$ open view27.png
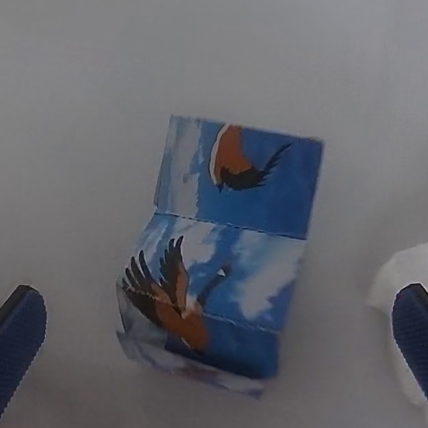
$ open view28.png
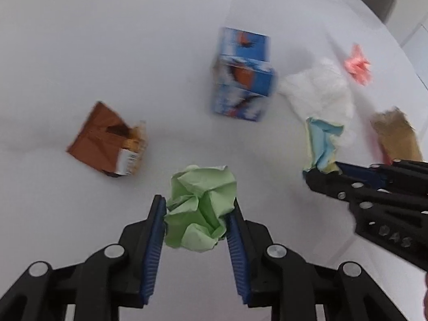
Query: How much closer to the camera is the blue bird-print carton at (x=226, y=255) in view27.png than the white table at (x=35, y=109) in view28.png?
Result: 8.9 centimetres
